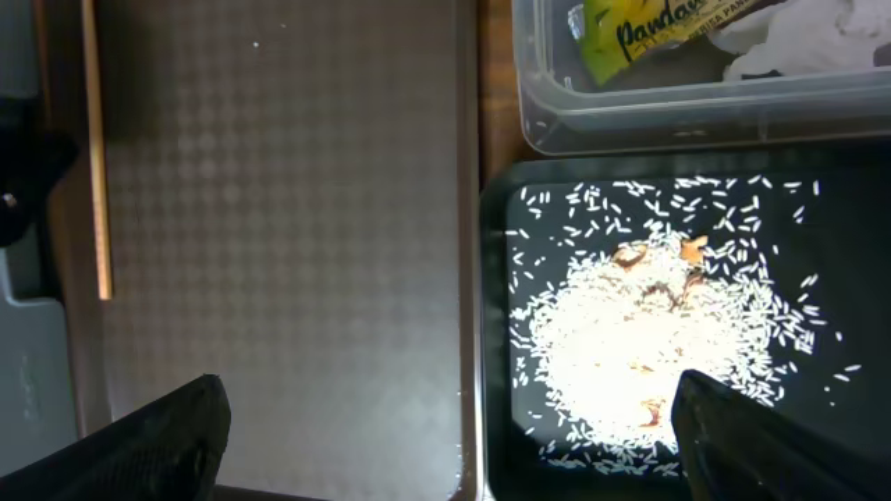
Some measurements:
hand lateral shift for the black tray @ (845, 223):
right: 199 mm
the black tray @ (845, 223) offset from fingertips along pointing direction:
136 mm
